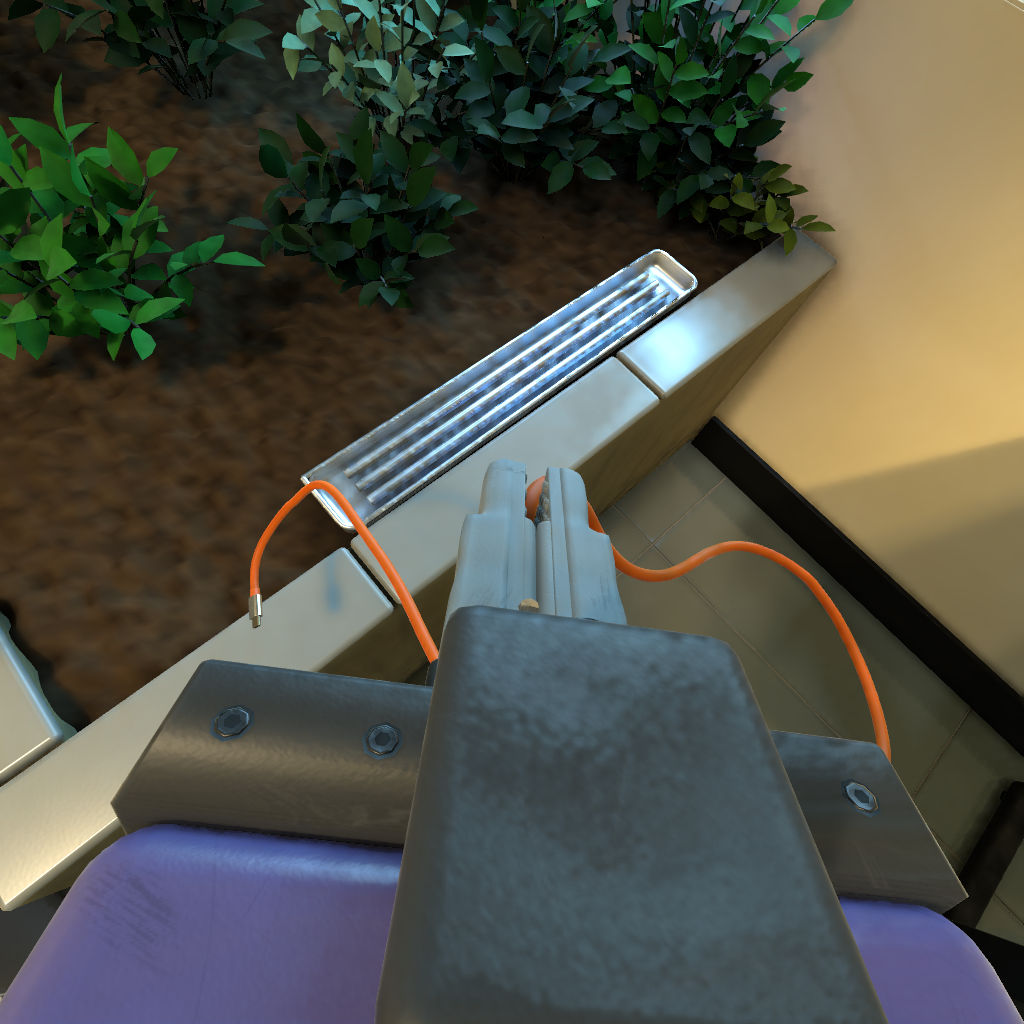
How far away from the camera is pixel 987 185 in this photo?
0.57m

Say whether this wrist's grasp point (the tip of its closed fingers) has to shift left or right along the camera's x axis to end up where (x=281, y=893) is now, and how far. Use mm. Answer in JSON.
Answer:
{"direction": "left", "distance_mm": 26}

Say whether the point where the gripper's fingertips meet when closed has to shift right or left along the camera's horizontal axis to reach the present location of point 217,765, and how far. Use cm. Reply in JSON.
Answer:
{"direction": "left", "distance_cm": 3.7}

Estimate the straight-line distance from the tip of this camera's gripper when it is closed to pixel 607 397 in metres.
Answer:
0.46

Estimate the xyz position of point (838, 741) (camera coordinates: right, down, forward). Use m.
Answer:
(0.046, 0.032, 0.076)

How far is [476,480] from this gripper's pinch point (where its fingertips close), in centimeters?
37.4

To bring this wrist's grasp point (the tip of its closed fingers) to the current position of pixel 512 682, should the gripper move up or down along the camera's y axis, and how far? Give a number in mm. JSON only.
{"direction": "down", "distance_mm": 17}

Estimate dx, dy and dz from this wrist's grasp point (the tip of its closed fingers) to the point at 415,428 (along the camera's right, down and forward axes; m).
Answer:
(-0.104, -0.083, 0.393)

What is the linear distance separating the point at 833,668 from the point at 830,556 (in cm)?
20.7

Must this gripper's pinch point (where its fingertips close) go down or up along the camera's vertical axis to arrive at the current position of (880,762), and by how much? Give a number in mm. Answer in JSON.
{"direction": "down", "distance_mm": 37}

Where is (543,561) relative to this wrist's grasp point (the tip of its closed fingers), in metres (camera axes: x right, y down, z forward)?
(0.002, 0.013, -0.042)

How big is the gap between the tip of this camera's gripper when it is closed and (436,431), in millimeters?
410

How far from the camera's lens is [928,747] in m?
0.95

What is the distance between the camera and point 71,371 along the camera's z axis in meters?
0.55

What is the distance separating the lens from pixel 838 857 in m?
0.06

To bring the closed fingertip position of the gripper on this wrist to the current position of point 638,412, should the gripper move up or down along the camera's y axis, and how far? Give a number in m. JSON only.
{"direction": "up", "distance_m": 0.106}

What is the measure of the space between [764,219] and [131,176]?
0.69 m

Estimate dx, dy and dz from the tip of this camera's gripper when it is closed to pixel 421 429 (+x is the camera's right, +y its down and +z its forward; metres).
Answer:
(-0.099, -0.084, 0.401)

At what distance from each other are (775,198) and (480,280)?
38.8 cm

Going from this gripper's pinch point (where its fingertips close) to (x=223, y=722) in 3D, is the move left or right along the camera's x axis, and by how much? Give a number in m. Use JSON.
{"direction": "left", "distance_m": 0.039}
